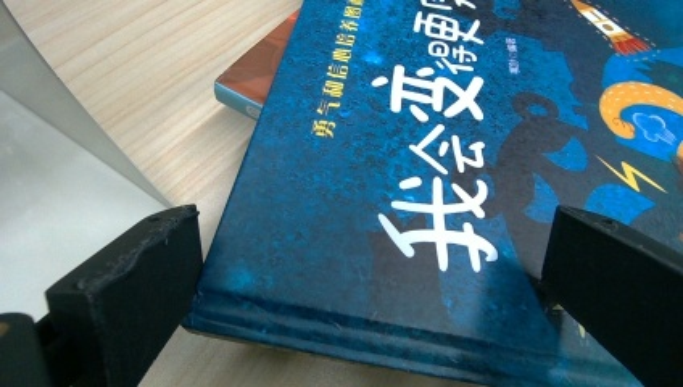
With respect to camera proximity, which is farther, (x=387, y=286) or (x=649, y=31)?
(x=649, y=31)

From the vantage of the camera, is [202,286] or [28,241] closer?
[202,286]

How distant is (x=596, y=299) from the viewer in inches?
2.84

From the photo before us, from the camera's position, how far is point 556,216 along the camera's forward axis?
0.081m

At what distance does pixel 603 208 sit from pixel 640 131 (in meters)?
0.041

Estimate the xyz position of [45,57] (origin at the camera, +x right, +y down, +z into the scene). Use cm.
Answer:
(-14.5, -6.7, 17.1)

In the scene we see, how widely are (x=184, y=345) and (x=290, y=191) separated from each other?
2.73 inches

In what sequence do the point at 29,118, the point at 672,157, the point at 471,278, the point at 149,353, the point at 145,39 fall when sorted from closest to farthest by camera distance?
the point at 149,353
the point at 471,278
the point at 672,157
the point at 29,118
the point at 145,39

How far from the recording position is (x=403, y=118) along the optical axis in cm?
10.9

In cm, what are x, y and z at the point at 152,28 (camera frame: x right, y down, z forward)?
(-10.3, -9.0, 18.8)

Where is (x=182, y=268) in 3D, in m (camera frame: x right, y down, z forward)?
(-0.034, 0.016, 0.075)

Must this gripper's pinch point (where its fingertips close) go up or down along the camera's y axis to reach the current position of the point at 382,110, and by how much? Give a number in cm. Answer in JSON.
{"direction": "up", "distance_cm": 3.4}

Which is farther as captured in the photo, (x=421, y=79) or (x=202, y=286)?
(x=421, y=79)

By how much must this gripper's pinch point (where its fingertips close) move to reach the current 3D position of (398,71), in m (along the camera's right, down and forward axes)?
(0.011, -0.050, 0.010)

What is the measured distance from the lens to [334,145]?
0.102 metres

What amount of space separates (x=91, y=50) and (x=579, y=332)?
231mm

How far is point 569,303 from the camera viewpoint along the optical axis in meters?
0.079

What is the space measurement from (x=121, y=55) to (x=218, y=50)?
4.7 centimetres

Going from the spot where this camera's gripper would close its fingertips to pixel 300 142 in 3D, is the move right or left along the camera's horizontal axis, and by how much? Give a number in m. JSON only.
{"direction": "left", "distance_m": 0.021}

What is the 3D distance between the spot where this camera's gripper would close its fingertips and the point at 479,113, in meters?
0.049

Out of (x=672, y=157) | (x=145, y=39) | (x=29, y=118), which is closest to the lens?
(x=672, y=157)

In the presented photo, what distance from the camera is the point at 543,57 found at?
0.453ft

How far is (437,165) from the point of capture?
0.101m

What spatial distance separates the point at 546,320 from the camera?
0.270ft

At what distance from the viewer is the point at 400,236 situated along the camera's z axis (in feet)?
0.293

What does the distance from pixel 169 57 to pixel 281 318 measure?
159mm

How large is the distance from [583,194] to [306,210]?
0.261 feet
